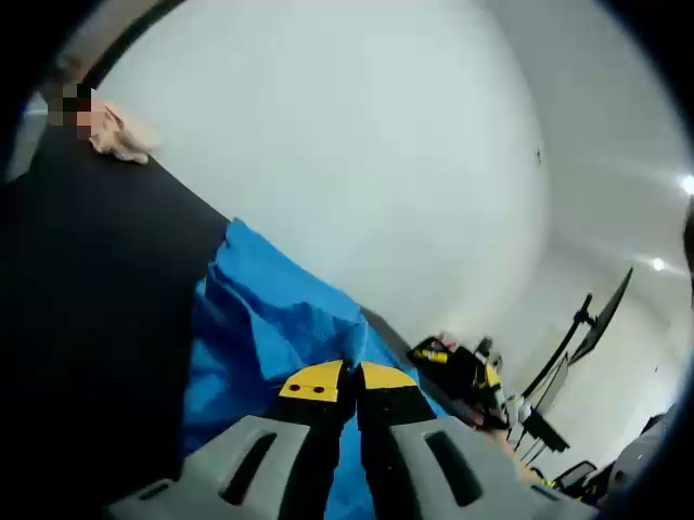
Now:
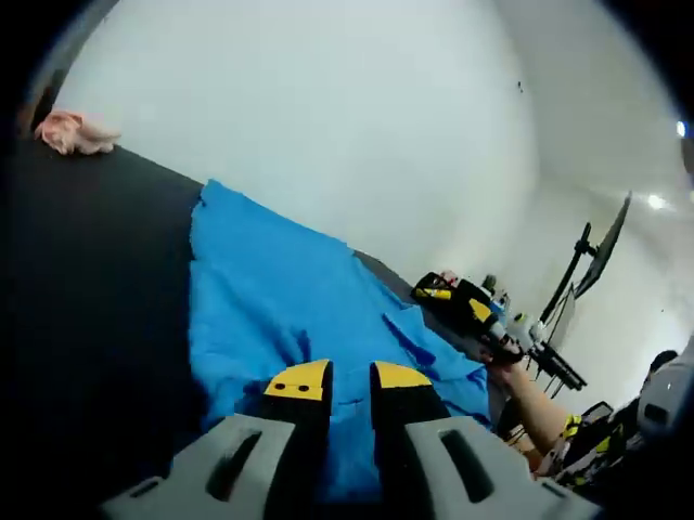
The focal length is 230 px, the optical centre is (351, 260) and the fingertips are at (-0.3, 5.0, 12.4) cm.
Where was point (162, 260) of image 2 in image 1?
[179, 285]
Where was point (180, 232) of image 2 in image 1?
[201, 261]
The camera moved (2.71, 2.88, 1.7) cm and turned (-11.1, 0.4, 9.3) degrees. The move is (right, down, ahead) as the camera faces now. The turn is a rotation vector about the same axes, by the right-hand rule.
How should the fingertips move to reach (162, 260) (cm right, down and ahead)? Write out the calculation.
Same point in image 1: (179, 285)
Lens distortion: too large to triangulate
Depth by eye ≈ 16.6 cm
Right of the camera ≈ -18.4 cm
Down from the camera ≈ 0.0 cm
Offset = (right, down, depth) − fingertips = (-18.4, 0.0, 16.6) − (-0.3, 5.0, 12.4) = (-18.1, -5.0, 4.2) cm
Between the fingers? no
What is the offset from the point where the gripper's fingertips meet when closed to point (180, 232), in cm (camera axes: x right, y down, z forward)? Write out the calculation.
Same point in image 1: (201, 261)
Lens distortion: too large to triangulate
Depth by eye ≈ 23.0 cm
Right of the camera ≈ -21.7 cm
Down from the camera ≈ -3.6 cm
Offset = (right, down, depth) − fingertips = (-21.7, -3.6, 23.0) − (-0.3, 5.0, 12.4) = (-21.4, -8.6, 10.6) cm
Between the fingers? no
